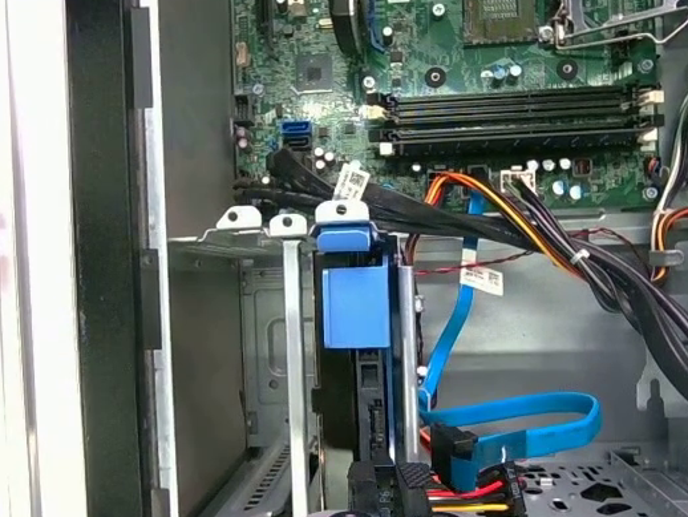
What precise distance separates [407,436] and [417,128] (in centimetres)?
18.9

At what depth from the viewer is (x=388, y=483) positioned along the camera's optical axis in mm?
146

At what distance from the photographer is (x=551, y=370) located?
1.038ft

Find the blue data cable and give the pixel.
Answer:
[529, 416]

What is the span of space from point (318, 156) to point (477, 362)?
0.518 feet

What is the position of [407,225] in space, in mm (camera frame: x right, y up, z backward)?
(30, 16, -255)

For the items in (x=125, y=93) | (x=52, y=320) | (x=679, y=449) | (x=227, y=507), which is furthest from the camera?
(x=52, y=320)

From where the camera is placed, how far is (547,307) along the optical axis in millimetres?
318

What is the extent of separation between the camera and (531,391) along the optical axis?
316 millimetres

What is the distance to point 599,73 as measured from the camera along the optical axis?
30.3 centimetres

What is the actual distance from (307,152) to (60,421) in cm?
24.4

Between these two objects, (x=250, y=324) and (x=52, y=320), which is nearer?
(x=250, y=324)

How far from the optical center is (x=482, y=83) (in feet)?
1.016

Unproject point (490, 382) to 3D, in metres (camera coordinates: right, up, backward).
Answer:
(0.091, -0.076, -0.320)

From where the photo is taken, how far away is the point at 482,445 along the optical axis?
0.575ft

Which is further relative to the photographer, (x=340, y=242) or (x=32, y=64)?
(x=32, y=64)

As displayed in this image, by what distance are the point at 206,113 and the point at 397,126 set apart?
10.8cm

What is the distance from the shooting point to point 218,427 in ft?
0.870

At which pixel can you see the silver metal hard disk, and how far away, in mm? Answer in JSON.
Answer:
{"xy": [356, 318], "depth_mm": 171}
